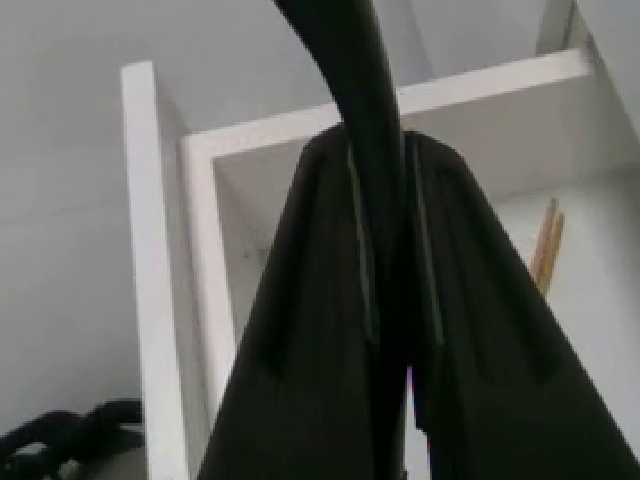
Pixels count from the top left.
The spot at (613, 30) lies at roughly 0.322 m from the camera.
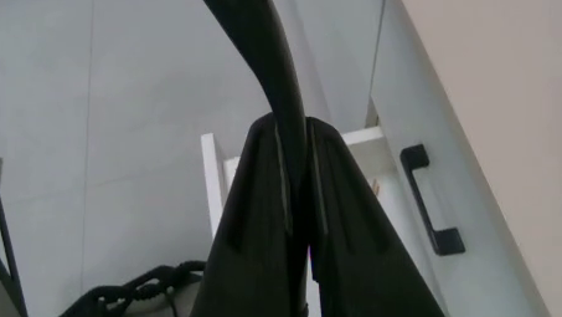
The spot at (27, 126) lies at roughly 1.334 m from the camera.
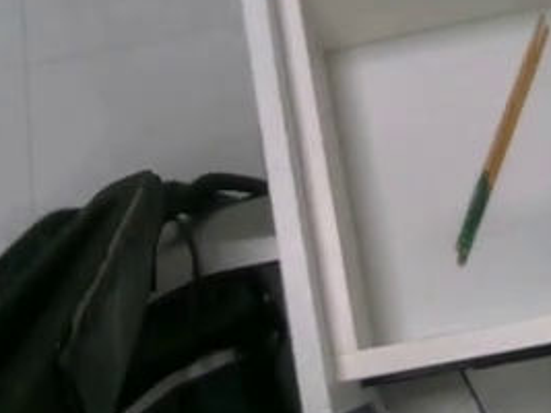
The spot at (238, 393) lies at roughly 0.784 m from the camera.
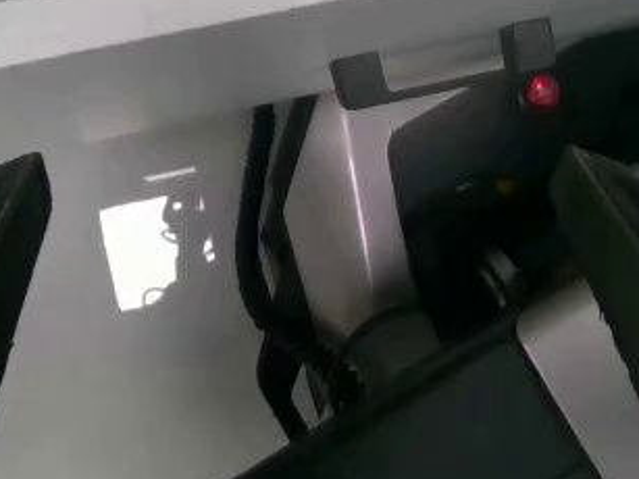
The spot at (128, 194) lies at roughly 0.660 m from the camera.
